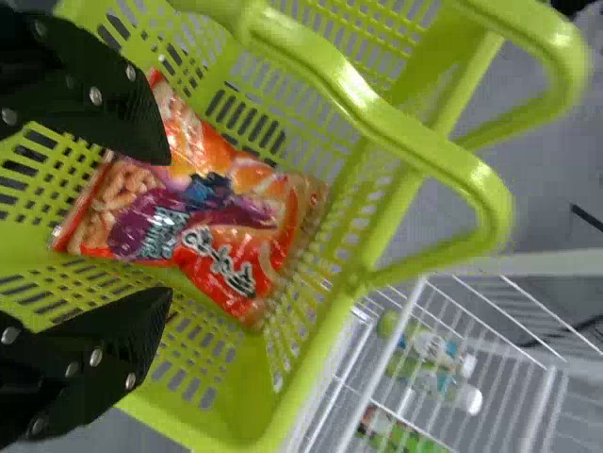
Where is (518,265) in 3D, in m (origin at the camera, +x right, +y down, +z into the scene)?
(0.237, 0.046, 0.410)

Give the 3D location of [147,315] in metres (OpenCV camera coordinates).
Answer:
(-0.063, 0.036, 0.146)

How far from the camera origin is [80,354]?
0.368 feet

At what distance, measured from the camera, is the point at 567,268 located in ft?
1.171

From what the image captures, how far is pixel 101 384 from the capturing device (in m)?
0.123

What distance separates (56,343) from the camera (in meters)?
0.109

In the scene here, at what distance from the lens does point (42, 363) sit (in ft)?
0.345

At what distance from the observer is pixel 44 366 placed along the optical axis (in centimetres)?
10.5

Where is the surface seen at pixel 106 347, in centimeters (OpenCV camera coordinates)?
(-6.7, 4.2, 12.5)

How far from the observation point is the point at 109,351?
0.126 meters

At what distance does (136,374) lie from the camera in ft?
0.463

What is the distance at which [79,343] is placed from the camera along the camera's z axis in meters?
0.114
